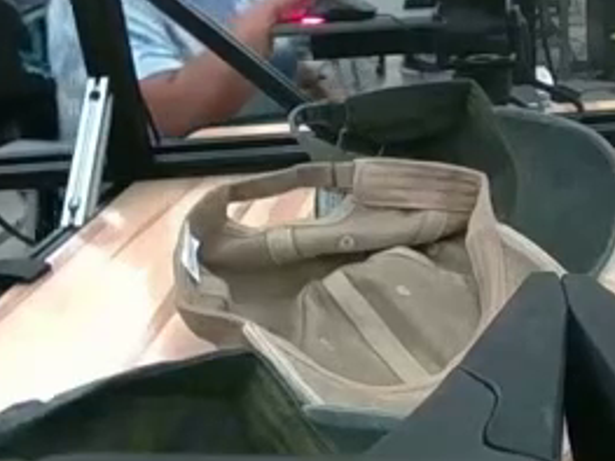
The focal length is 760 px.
need distance the spot at (40, 153) to the spot at (10, 204)
Answer in metres.
=> 0.062 m
Is the spot at (40, 153) more distant from the camera than 1.8 m?
=> No
Can you estimate how far the spot at (330, 448) is from the spot at (340, 33) (metres)?
=> 1.031 m
What's the z-distance of the spot at (108, 76) from the camera (metres)?
=> 0.791 m
Depth comparison between the spot at (330, 448) and the spot at (459, 181): which is farther?
=> The spot at (459, 181)
How much distance separates the camera from the spot at (10, 204) (metres)?
=> 0.889 m
